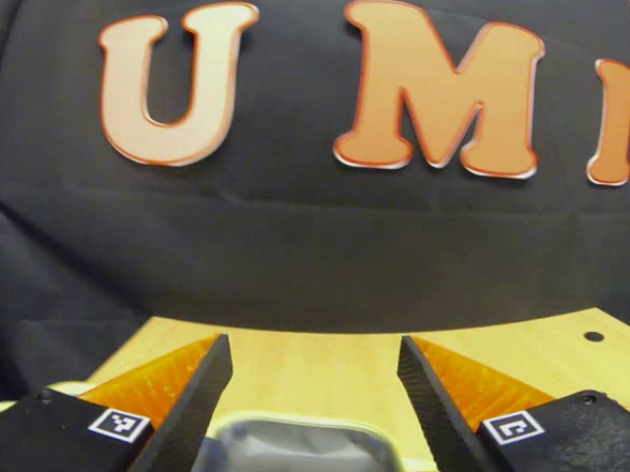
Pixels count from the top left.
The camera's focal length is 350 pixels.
Question: i need the depth for the spot at column 494, row 259
(in centimetres) Roughly is fine.
Answer: approx. 63 centimetres

Question: camera to the spot at column 443, row 407 distance pls
(in centimetres) Roughly is fine.
Answer: approx. 9 centimetres

Question: Which of the two, the spot at column 305, row 103 or the spot at column 264, row 354, is further from the camera?
Answer: the spot at column 264, row 354

Question: Q: distance between the spot at column 199, row 48 and the spot at column 264, row 354, in centimetres? Roughly is fine.
Answer: approx. 64 centimetres

Question: Checking: how far is the spot at column 158, row 368 from my camera right now, in centimetres? Roughly is fine.
Answer: approx. 11 centimetres

